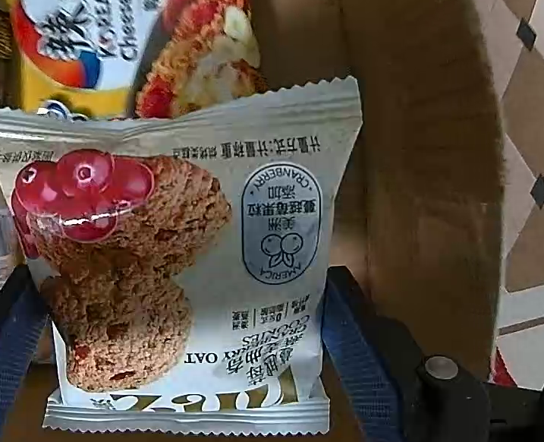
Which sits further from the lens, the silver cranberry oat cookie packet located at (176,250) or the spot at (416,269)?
The spot at (416,269) is further away.
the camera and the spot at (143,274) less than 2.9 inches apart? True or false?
False
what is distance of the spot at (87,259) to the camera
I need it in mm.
Estimated at 96 millimeters.
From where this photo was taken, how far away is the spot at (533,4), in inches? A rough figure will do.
I'd estimate 9 inches.
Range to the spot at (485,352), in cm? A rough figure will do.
I'd say 11 centimeters.
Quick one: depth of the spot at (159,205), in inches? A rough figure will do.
That's 4 inches.
